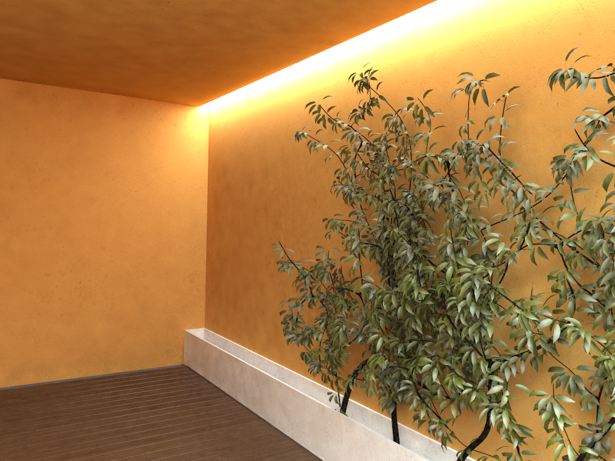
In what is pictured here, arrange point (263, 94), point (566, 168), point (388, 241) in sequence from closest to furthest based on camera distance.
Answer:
point (566, 168) → point (388, 241) → point (263, 94)

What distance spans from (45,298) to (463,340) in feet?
14.3

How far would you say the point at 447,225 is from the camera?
8.16 ft

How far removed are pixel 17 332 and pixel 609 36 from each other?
214 inches

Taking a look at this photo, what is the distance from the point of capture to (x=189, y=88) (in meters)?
5.33

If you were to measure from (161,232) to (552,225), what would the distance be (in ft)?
14.6

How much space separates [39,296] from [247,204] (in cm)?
228

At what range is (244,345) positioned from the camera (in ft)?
17.8

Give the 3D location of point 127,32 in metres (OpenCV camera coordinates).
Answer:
(-1.26, -1.39, 3.75)

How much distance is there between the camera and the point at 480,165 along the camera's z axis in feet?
9.71

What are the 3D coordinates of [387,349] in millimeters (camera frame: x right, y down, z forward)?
(507, 759, 3391)

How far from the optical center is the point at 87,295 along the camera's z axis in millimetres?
5609

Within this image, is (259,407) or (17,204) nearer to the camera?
(259,407)

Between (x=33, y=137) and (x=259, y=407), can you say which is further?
(x=33, y=137)

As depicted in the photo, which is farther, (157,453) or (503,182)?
(157,453)

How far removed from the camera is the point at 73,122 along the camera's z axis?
18.0 ft

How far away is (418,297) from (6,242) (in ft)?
13.9

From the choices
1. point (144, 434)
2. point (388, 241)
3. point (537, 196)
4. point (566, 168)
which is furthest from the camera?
point (144, 434)

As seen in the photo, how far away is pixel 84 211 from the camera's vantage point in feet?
18.3

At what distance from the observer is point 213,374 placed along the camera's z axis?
17.9ft

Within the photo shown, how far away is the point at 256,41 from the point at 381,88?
0.98 metres

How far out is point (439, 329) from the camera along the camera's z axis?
8.50ft

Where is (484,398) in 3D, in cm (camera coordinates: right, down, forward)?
(82, 78, 247)
